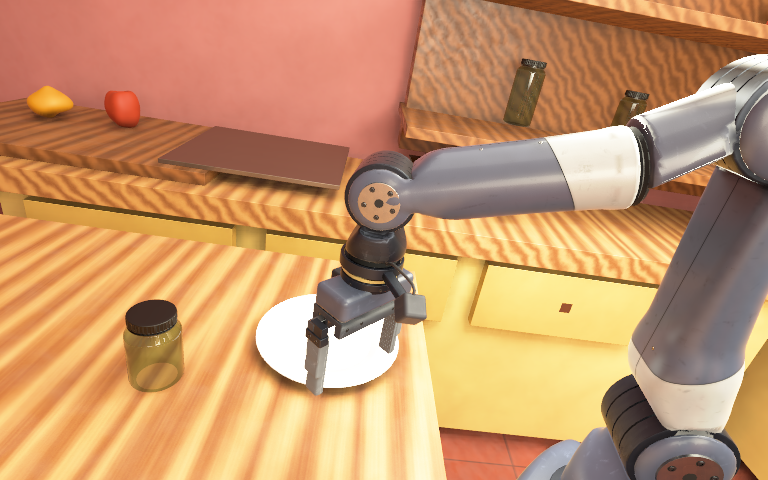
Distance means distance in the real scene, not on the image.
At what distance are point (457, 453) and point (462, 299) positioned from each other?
0.711 metres

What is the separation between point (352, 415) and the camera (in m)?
0.647

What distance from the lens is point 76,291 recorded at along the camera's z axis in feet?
2.623

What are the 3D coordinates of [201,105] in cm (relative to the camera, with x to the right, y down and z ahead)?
(-76.8, -56.6, 178.4)

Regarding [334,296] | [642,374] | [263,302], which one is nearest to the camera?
[334,296]

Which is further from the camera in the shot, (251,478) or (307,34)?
(307,34)

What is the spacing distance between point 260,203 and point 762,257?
3.656 ft

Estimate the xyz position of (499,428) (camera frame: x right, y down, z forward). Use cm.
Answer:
(46.9, 76.6, 172.3)

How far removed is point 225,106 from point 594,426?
201.8 cm

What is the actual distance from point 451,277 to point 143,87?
58.06 inches

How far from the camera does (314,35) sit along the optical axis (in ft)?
5.488

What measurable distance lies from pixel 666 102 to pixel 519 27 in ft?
2.210

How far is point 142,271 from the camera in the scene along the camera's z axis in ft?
2.922

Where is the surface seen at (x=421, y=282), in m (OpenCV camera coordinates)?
(0.121, 0.137, 1.369)

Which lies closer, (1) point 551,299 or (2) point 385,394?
(2) point 385,394

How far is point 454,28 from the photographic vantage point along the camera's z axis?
1.551 meters

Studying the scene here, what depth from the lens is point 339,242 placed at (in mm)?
1314

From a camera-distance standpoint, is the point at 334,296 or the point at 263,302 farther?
the point at 263,302

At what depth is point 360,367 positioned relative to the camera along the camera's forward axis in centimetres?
72.0

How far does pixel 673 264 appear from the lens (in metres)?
0.445

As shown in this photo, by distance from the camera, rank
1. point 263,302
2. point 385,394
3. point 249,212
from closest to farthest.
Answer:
point 385,394
point 263,302
point 249,212

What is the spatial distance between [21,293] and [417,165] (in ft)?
2.625

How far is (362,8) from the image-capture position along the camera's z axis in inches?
64.32
